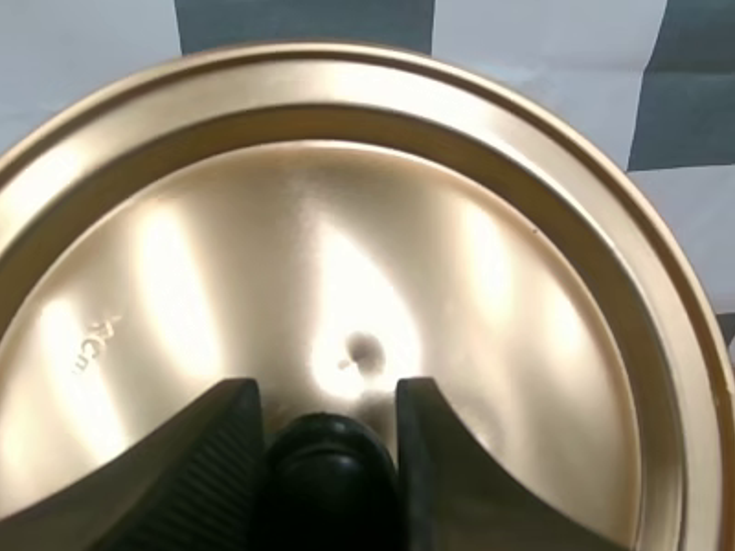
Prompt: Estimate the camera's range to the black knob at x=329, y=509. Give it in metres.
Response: 0.117

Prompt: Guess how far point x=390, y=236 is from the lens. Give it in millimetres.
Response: 158

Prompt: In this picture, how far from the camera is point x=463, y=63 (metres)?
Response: 0.461

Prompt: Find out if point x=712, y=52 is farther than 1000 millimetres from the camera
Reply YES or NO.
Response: NO

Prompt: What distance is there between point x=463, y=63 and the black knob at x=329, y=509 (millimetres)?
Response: 394

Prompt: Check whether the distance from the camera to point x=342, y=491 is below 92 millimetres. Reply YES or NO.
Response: NO

